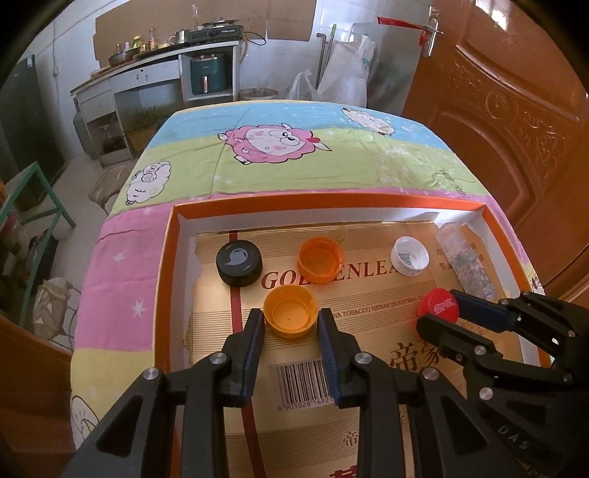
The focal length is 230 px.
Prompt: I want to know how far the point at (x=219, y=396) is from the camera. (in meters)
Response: 0.064 m

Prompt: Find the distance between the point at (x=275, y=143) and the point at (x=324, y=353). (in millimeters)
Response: 235 mm

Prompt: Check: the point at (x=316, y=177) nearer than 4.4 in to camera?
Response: no

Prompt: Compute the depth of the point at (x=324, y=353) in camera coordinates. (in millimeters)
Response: 96 mm

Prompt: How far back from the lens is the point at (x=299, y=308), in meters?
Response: 0.127 m

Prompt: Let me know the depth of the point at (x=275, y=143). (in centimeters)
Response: 24.5 cm

